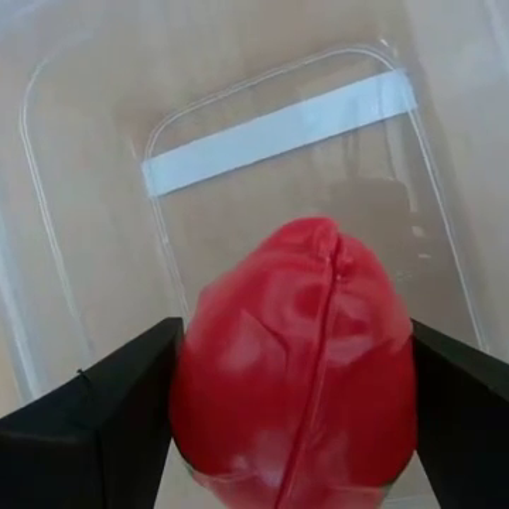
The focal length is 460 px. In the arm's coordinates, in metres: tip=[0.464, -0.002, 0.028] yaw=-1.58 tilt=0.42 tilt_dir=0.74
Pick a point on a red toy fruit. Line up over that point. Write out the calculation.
Red toy fruit: at (296, 354)
Going straight down, the gripper lands at: (283, 334)
Error right in the picture ~ 0.010 m
Error up in the picture ~ 0.006 m (measured parallel to the ground, though from here the point appears below the landing spot)
Picture right, in the arm's axes = (cos(yaw), sin(yaw)) = (cos(-1.58), sin(-1.58)) = (-0.009, -1.000)
Picture up, in the arm's axes = (-sin(yaw), cos(yaw)) = (1.000, -0.009)
Move = error right * picture right + error up * picture up = 0.010 * (-0.009, -1.000) + 0.006 * (1.000, -0.009) = (0.006, -0.010) m
Target = tip + move = (0.464, -0.002) + (0.006, -0.010) = (0.470, -0.012) m
Distance to move = sqrt(0.006**2 + (-0.010)**2) = 0.012 m
Lined up already (within 0.02 m)? 0.012 < 0.02, so yes
